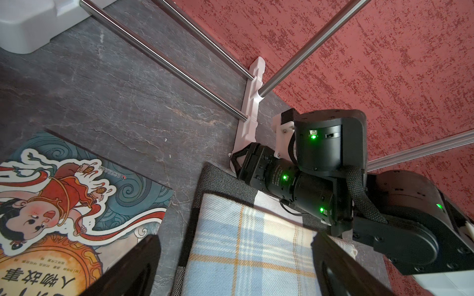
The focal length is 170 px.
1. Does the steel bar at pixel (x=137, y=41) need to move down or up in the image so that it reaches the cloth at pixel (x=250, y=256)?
down
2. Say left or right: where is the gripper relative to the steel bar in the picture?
right
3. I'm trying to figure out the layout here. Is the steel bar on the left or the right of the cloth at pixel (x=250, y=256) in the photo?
left
